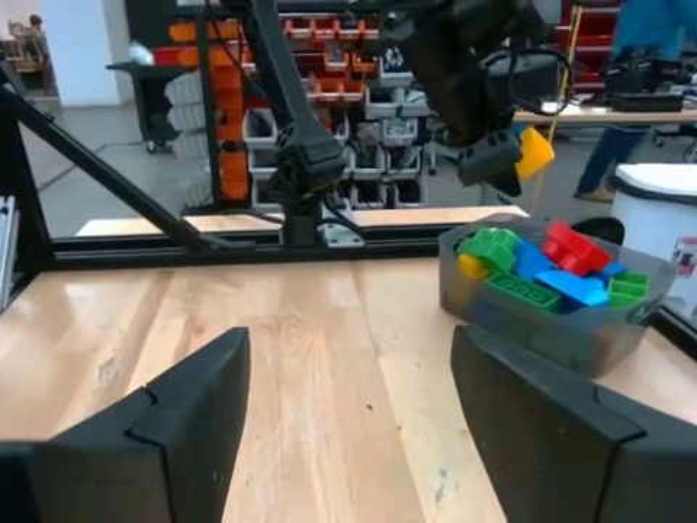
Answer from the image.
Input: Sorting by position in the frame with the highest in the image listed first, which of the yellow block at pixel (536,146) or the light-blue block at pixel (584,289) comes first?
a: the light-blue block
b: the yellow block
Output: b
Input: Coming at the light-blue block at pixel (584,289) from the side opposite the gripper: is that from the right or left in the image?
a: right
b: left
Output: a
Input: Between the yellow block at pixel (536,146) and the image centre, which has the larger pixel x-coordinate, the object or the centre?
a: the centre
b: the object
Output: b
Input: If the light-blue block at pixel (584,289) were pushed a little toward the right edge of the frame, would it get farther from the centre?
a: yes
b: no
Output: a
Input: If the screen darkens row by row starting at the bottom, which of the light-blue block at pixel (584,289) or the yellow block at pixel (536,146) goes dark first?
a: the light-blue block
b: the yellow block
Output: a
